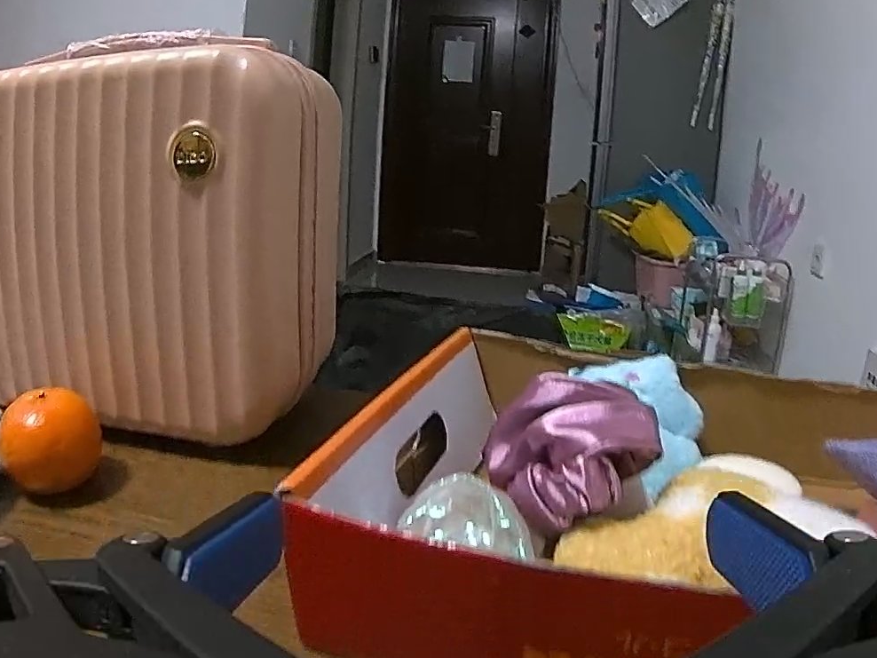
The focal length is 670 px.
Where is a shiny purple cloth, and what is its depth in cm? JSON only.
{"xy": [567, 445], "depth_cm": 25.1}
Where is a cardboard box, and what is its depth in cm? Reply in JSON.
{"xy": [390, 601], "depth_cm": 20.7}
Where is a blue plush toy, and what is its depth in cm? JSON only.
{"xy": [660, 380], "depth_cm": 36.6}
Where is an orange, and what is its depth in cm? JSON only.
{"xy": [49, 432], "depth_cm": 28.6}
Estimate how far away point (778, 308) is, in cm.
182.3
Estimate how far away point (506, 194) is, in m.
4.615
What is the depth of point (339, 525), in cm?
20.1
